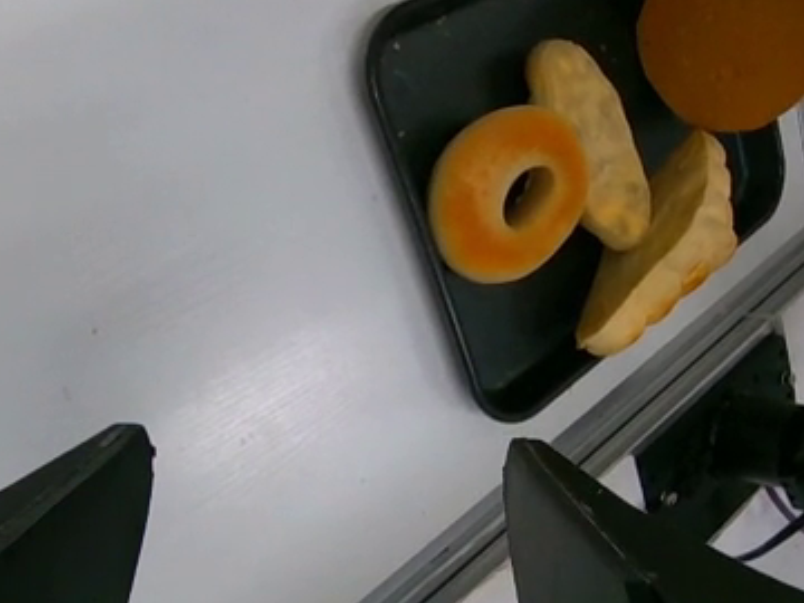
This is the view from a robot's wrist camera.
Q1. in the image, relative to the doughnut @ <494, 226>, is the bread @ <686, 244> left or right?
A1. right

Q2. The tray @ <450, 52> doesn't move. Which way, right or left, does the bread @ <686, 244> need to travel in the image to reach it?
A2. left

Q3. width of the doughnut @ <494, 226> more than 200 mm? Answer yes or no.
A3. no

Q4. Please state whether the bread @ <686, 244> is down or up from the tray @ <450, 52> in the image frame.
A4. down

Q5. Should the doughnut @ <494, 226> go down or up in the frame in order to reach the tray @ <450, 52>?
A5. up

